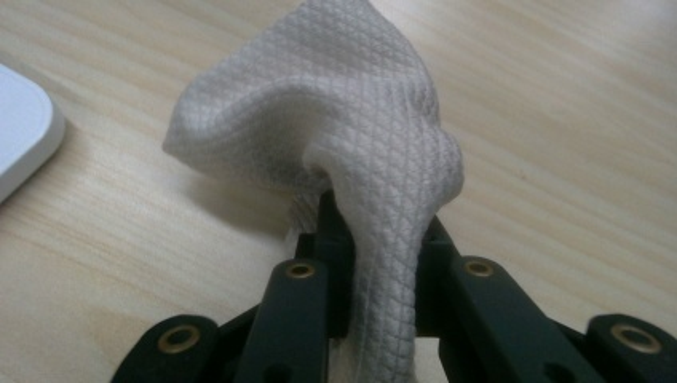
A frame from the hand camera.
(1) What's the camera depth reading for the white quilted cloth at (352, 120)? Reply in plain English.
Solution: In camera coordinates, the white quilted cloth at (352, 120) has a depth of 7.8 centimetres.
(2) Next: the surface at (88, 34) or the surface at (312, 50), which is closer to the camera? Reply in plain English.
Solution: Of the surface at (88, 34) and the surface at (312, 50), the shallower in depth is the surface at (312, 50).
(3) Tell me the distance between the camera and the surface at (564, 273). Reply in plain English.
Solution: The range from the camera to the surface at (564, 273) is 13.7 centimetres.
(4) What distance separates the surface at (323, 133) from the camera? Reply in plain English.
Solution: In camera coordinates, the surface at (323, 133) has a depth of 8.1 centimetres.
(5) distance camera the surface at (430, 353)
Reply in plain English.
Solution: Relative to the camera, the surface at (430, 353) sits at a depth of 10.1 centimetres.
